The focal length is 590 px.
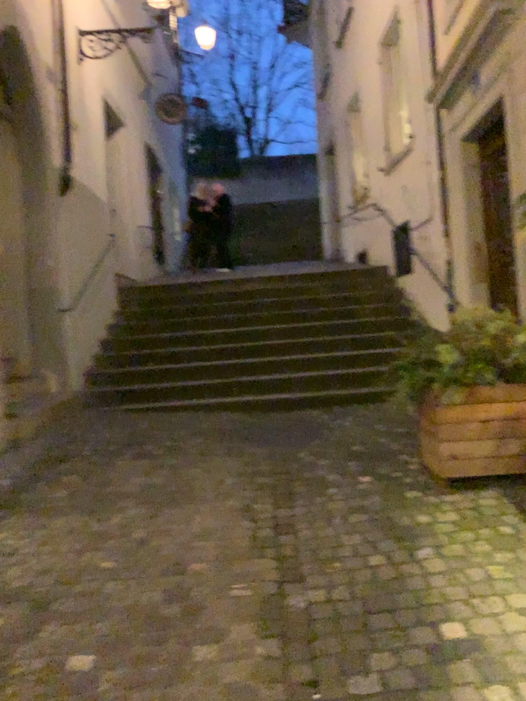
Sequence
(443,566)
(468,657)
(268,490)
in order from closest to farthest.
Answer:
(468,657), (443,566), (268,490)

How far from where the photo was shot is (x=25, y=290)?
4547mm

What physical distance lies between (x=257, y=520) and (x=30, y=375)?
7.92ft

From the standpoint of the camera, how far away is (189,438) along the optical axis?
4.60 m

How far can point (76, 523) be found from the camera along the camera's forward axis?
318cm

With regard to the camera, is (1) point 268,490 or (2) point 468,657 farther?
(1) point 268,490

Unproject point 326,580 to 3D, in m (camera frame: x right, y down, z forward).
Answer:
(0.27, 0.99, 2.45)

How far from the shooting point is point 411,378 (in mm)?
3291

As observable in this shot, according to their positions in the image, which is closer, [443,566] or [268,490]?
[443,566]

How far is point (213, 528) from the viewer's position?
118 inches

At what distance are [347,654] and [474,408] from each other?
152cm

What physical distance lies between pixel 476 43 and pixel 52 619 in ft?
14.1

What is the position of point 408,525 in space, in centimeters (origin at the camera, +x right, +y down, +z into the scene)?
(70, 87, 280)

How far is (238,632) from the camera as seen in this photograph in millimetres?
2146

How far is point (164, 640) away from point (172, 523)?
100 centimetres

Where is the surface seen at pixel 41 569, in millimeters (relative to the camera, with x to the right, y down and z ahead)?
(-1017, 1046, 2705)

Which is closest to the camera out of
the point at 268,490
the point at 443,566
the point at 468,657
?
the point at 468,657

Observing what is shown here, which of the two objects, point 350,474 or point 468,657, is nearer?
point 468,657

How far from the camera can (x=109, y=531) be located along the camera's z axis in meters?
3.05

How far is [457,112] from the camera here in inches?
181

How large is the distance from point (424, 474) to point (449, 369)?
66 centimetres

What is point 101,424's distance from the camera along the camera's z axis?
4.91 metres

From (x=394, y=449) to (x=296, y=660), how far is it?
7.10 ft
